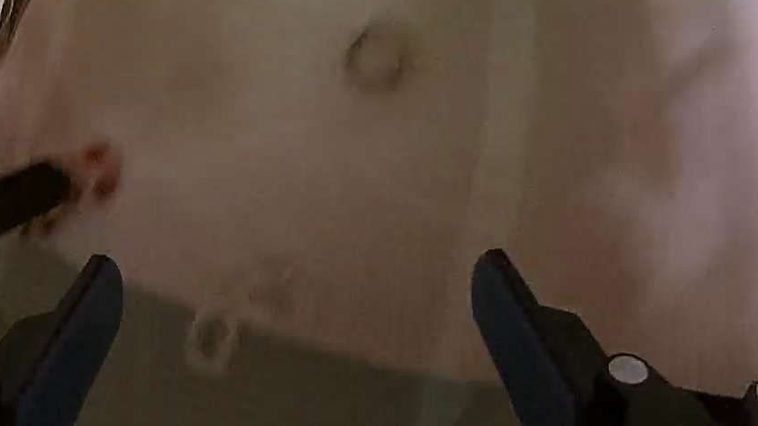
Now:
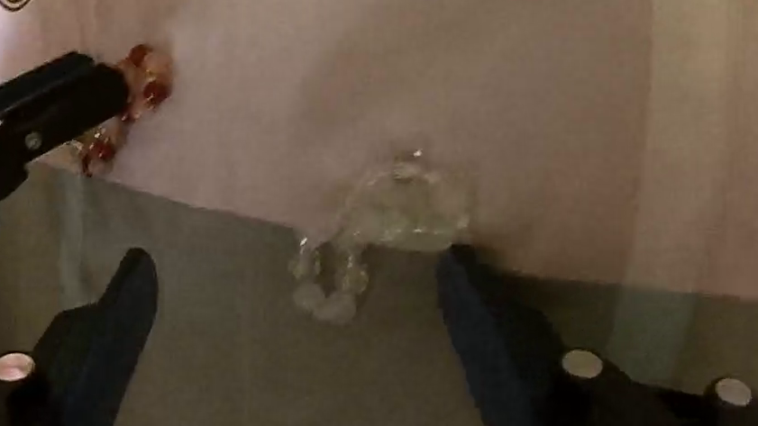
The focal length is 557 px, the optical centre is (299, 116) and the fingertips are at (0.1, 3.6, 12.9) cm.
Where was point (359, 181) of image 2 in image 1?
[245, 277]
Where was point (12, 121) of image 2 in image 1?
out of view
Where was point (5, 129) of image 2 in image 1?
out of view
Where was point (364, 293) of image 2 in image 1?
[236, 359]
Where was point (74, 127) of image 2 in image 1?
[23, 214]
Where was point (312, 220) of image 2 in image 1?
[206, 300]
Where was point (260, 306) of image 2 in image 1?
[155, 359]
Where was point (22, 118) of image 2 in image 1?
out of view
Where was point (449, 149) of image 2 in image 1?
[310, 266]
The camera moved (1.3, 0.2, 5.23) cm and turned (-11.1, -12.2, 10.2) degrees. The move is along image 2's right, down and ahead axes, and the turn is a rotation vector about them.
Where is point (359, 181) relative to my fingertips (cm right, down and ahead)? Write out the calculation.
Same point in image 1: (245, 277)
Lens distortion: too large to triangulate
Depth ≈ 13.3 cm
Right of the camera = (x - centre x) * depth / focal length = (359 - 299) * 13.3 / 557 = 1.4 cm
Down from the camera = (y - centre y) * depth / focal length = (181 - 116) * 13.3 / 557 = 1.6 cm
From the fingertips = (right, down, depth) - fingertips = (1.4, 1.6, 13.3) - (0.1, 3.6, 12.9) = (1.3, -2.0, 0.4) cm
If I closed now, would that point be between the fingertips? no
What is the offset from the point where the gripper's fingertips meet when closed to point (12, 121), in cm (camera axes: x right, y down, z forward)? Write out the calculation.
Same point in image 1: out of view, so can't triangulate
Depth ≈ 15.5 cm
Right of the camera ≈ -8.8 cm
Down from the camera ≈ 0.1 cm
From the fingertips = (right, down, depth) - fingertips = (-8.8, 0.1, 15.5) - (0.1, 3.6, 12.9) = (-8.9, -3.5, 2.6) cm
If I closed now, would that point be between the fingertips? no
